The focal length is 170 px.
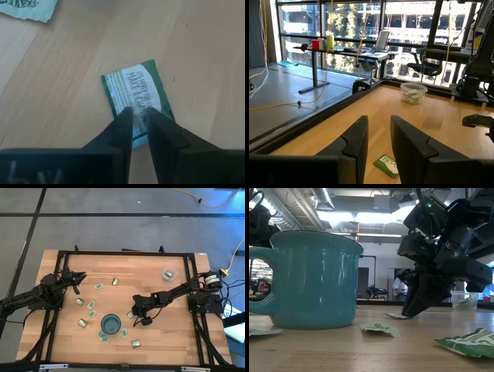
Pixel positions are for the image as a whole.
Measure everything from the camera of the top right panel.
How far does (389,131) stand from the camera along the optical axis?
452 mm

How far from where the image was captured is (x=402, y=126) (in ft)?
0.288

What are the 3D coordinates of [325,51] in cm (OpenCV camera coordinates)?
(-62.5, -55.3, 221.6)

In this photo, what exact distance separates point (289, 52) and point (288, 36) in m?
0.424

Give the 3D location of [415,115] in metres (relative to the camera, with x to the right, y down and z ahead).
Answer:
(0.143, 0.078, 0.551)

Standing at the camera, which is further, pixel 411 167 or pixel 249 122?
pixel 249 122

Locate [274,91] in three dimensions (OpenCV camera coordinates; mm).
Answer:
(-1681, -13, 2739)

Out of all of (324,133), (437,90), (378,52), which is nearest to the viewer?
(324,133)

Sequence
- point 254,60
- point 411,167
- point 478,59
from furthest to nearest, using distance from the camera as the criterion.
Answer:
point 254,60, point 478,59, point 411,167

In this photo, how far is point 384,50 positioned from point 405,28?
2.341 ft

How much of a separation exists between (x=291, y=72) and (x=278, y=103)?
1.697 metres

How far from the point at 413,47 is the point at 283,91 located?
243.7 cm

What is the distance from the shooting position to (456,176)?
4.2cm

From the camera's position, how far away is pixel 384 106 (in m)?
0.597

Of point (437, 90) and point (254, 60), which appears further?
point (254, 60)

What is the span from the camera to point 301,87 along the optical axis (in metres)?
3.000

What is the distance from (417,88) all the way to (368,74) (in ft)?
8.951

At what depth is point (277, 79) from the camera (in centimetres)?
333.9

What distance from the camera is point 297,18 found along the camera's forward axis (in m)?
3.968

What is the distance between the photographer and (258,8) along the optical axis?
3.494 m

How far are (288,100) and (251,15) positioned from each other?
7.900ft

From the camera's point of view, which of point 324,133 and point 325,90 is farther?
point 325,90

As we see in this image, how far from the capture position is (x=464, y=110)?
0.616m
